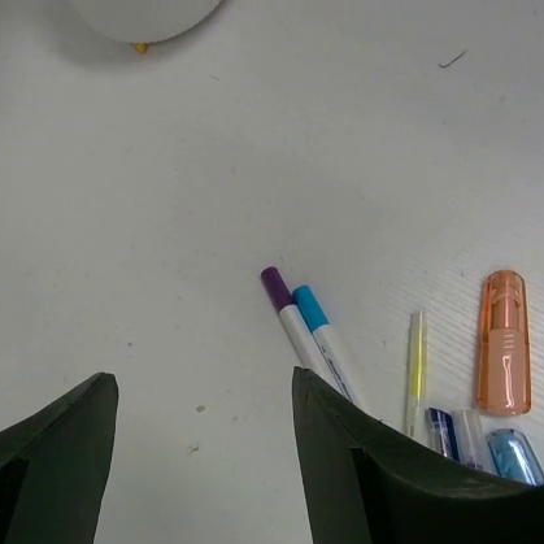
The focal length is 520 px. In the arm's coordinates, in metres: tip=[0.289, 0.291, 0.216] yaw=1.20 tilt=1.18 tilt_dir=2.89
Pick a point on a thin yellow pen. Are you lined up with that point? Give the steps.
Thin yellow pen: pixel (414, 370)
Going straight down, the gripper lands at: (294, 427)
Offset right in the image ≈ 0.075 m
Offset up in the image ≈ 0.031 m
Image right, in the arm's axes = (cos(yaw), sin(yaw)) = (cos(1.20), sin(1.20)) = (0.362, 0.932)
Image up, in the arm's axes = (-sin(yaw), cos(yaw)) = (-0.932, 0.362)
Move = offset right × image right + offset up × image up = 0.075 × (0.362, 0.932) + 0.031 × (-0.932, 0.362) = (-0.002, 0.081) m
Target = tip + move = (0.289, 0.291) + (-0.002, 0.081) = (0.287, 0.372) m
Distance to move = √((-0.002)² + 0.081²) = 0.081 m
Lined up (within 0.02 m)? 0.081 ≥ 0.02, so no
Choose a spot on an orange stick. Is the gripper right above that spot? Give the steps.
Orange stick: pixel (503, 342)
Going straight down, the gripper lands at: (294, 427)
Offset right in the image ≈ 0.124 m
Offset up in the image ≈ 0.043 m
Image right, in the arm's axes = (cos(yaw), sin(yaw)) = (cos(1.20), sin(1.20)) = (0.362, 0.932)
Image up, in the arm's axes = (-sin(yaw), cos(yaw)) = (-0.932, 0.362)
Move = offset right × image right + offset up × image up = 0.124 × (0.362, 0.932) + 0.043 × (-0.932, 0.362) = (0.005, 0.131) m
Target = tip + move = (0.289, 0.291) + (0.005, 0.131) = (0.294, 0.422) m
Distance to move = √(0.005² + 0.131²) = 0.131 m
Lined up (within 0.02 m)? 0.131 ≥ 0.02, so no
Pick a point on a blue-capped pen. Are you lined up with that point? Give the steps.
Blue-capped pen: pixel (312, 314)
Going straight down, the gripper lands at: (294, 427)
Offset right in the image ≈ 0.016 m
Offset up in the image ≈ 0.069 m
Image right, in the arm's axes = (cos(yaw), sin(yaw)) = (cos(1.20), sin(1.20)) = (0.362, 0.932)
Image up, in the arm's axes = (-sin(yaw), cos(yaw)) = (-0.932, 0.362)
Move = offset right × image right + offset up × image up = 0.016 × (0.362, 0.932) + 0.069 × (-0.932, 0.362) = (-0.059, 0.040) m
Target = tip + move = (0.289, 0.291) + (-0.059, 0.040) = (0.230, 0.331) m
Distance to move = √((-0.059)² + 0.040²) = 0.071 m
Lined up (within 0.02 m)? 0.071 ≥ 0.02, so no
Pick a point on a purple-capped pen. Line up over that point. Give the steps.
Purple-capped pen: pixel (279, 294)
Going straight down, the gripper lands at: (294, 427)
Offset right in the image ≈ -0.004 m
Offset up in the image ≈ 0.085 m
Image right, in the arm's axes = (cos(yaw), sin(yaw)) = (cos(1.20), sin(1.20)) = (0.362, 0.932)
Image up, in the arm's axes = (-sin(yaw), cos(yaw)) = (-0.932, 0.362)
Move = offset right × image right + offset up × image up = -0.004 × (0.362, 0.932) + 0.085 × (-0.932, 0.362) = (-0.081, 0.027) m
Target = tip + move = (0.289, 0.291) + (-0.081, 0.027) = (0.208, 0.318) m
Distance to move = √((-0.081)² + 0.027²) = 0.085 m
Already lined up (within 0.02 m)? 0.085 ≥ 0.02, so no
